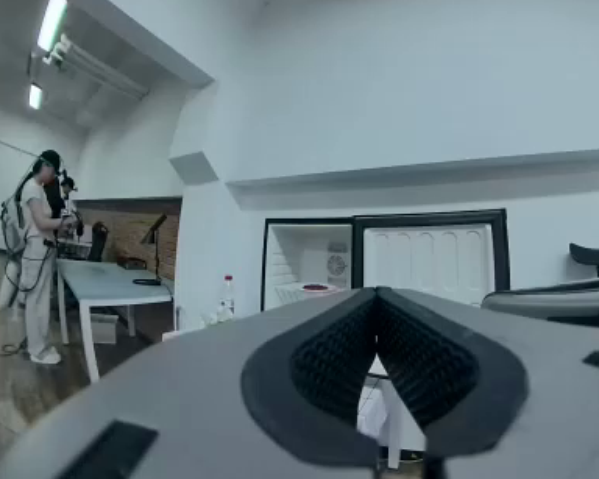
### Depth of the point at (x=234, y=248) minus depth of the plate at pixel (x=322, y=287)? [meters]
0.63 m

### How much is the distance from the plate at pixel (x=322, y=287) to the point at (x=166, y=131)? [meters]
2.16 m

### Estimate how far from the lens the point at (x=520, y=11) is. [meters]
0.46 m

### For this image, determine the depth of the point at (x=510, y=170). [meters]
0.70 m

